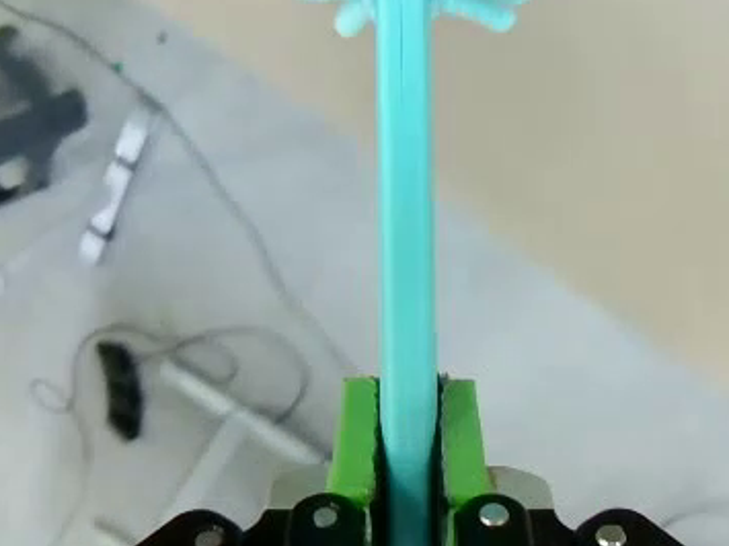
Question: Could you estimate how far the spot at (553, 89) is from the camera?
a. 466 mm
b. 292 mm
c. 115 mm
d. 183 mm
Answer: a. 466 mm

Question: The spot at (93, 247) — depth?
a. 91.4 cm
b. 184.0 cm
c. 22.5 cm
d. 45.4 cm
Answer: b. 184.0 cm

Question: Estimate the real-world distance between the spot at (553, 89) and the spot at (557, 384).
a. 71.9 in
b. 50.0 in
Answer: b. 50.0 in

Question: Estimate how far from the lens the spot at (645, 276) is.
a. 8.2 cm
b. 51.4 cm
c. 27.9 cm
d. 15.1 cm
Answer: b. 51.4 cm

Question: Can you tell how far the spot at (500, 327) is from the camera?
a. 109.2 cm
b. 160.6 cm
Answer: b. 160.6 cm

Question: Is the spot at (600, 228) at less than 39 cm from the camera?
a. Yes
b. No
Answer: b. No

